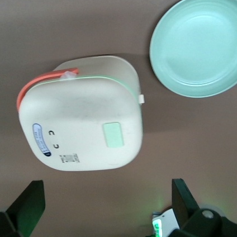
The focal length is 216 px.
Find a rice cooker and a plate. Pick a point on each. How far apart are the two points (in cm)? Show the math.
Rice cooker: at (82, 117), depth ≈ 31.0 cm
Plate: at (204, 44), depth ≈ 41.7 cm
Difference in the image plane ≈ 25.5 cm
Depth difference = 41.7 - 31.0 = 10.7 cm
Straight-line distance = sqrt(difference in the image plane^2 + depth difference^2) = sqrt(25.5^2 + 10.7^2) = 27.7 cm
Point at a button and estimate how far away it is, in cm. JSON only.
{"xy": [114, 134], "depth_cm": 31.8}
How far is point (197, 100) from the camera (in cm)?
47.9
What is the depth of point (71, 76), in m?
0.314
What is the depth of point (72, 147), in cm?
33.5
